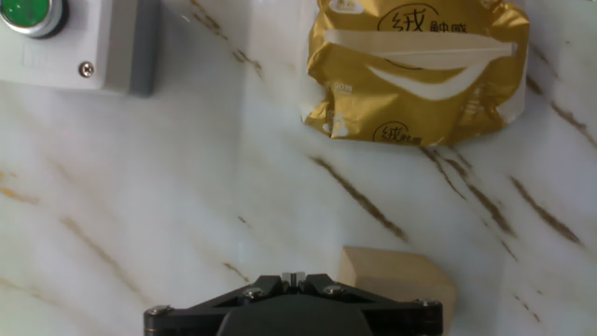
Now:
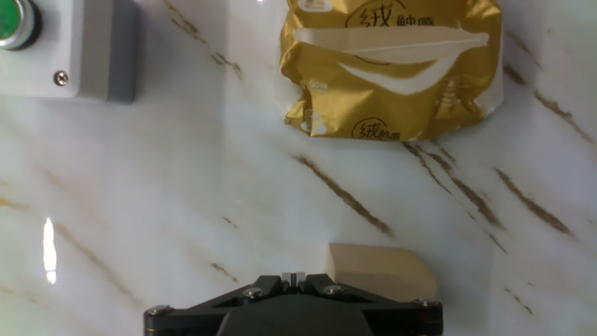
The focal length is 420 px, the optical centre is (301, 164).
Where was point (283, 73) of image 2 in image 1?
[309, 73]
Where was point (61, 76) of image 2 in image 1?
[86, 67]
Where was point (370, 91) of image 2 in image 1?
[396, 95]
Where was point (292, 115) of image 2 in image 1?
[315, 116]
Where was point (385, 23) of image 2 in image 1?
[418, 28]
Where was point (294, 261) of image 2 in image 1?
[307, 263]
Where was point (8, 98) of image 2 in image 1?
[20, 87]
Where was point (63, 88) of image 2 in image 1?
[88, 79]
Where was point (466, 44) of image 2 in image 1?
[496, 52]
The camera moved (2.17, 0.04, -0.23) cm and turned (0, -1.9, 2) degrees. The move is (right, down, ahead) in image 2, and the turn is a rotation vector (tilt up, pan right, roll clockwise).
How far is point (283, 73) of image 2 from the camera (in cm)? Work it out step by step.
Match in image 1: (309, 73)
Lens distortion: small
Without the rotation = (309, 73) rotated by (0, 1.9, -2) degrees = (320, 72)
Parallax in x = 320 − 283 = 37 px
Pixels from centre = 320 − 301 = 19 px
Depth = (focal length × move right − pixels from centre × move ahead) / parallax = (420 × 2.17 − 19 × (-0.23)) / 37 = (911.4 − (-4.37)) / 37 = 915.77 / 37 = 24.8 cm
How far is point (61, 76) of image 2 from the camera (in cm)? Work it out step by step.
Match in image 1: (86, 67)
Lens distortion: small
Without the rotation = (86, 67) rotated by (0, 1.9, -2) degrees = (100, 76)
Parallax in x = 100 − 61 = 39 px
Pixels from centre = 100 − 301 = -201 px
Depth = (focal length × move right − pixels from centre × move ahead) / parallax = (420 × 2.17 − (-201) × (-0.23)) / 39 = (911.4 − 46.23) / 39 = 865.17 / 39 = 22.2 cm
